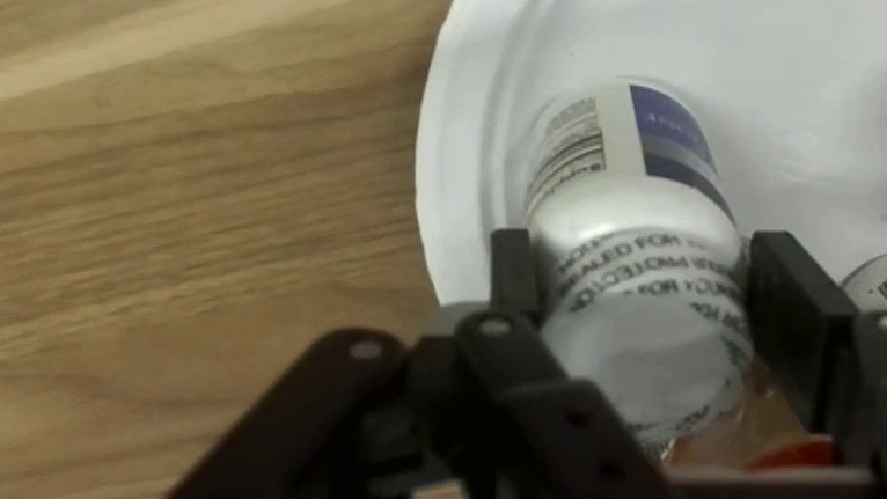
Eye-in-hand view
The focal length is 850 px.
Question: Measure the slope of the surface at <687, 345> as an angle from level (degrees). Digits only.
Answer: 4

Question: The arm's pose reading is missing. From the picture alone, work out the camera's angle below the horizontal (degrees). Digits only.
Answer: 65

